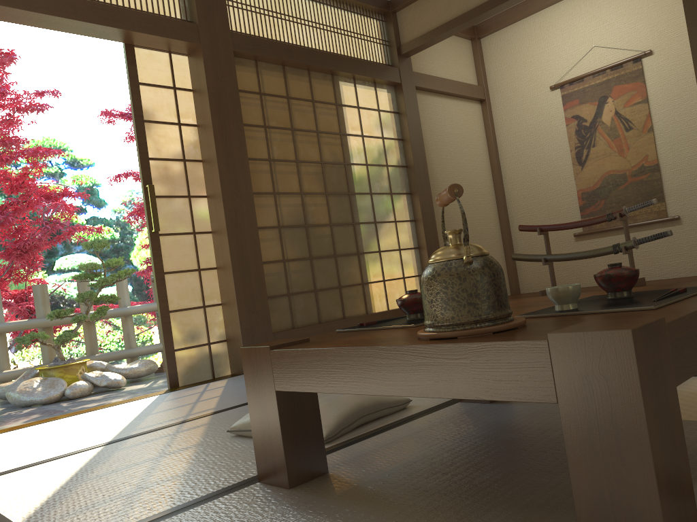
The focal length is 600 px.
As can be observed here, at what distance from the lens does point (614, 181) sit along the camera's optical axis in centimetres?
555

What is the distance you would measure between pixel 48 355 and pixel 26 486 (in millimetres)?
4309

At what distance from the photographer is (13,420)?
4118 millimetres

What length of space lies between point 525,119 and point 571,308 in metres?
5.27

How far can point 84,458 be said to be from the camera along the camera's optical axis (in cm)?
213

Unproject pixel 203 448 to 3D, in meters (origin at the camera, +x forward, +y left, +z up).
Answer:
(2.01, 0.48, -0.63)

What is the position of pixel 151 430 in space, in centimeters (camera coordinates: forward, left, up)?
(246, 80, -69)

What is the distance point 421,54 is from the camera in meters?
5.85

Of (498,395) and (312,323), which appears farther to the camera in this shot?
(312,323)

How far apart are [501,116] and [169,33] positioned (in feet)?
12.2

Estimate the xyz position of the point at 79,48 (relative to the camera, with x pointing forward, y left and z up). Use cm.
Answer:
(986, 440, 348)

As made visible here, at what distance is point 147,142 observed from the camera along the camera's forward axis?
392 cm

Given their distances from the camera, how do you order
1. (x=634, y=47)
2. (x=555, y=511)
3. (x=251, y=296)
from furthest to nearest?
(x=634, y=47)
(x=251, y=296)
(x=555, y=511)

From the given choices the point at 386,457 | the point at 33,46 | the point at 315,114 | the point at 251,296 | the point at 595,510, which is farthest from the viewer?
the point at 33,46

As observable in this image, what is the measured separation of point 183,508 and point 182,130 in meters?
3.14

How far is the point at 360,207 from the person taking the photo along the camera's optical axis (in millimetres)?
5022

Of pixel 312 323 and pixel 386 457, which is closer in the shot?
pixel 386 457

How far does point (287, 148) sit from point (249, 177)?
1.72ft

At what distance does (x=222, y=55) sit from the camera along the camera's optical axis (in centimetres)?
416

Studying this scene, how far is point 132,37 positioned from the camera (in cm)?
381

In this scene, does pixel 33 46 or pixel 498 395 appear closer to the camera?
pixel 498 395

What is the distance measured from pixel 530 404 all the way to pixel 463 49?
519cm

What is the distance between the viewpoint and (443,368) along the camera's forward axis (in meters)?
1.09
